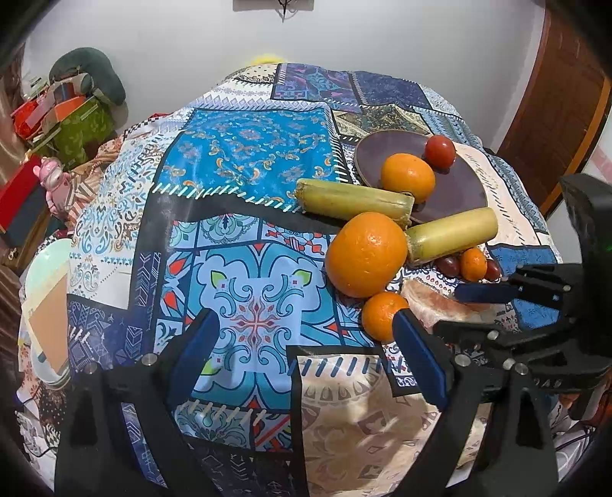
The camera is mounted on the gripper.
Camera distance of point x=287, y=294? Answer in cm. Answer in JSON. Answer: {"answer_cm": 17}
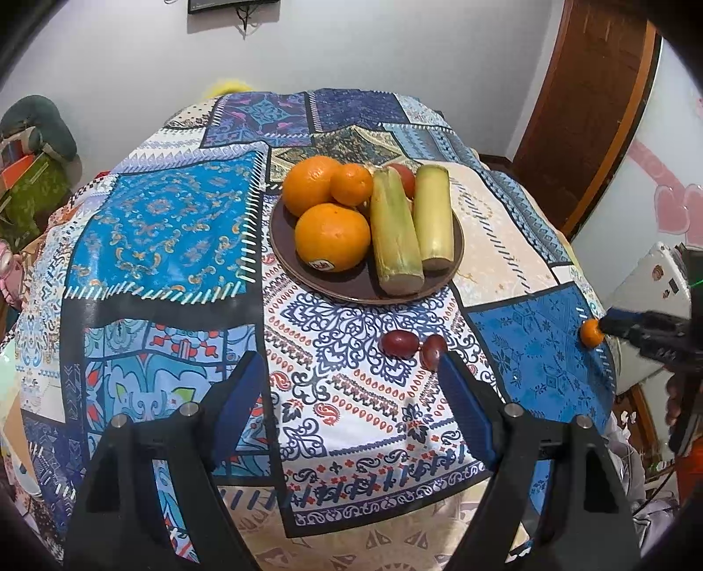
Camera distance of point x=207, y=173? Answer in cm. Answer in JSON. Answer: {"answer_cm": 32}
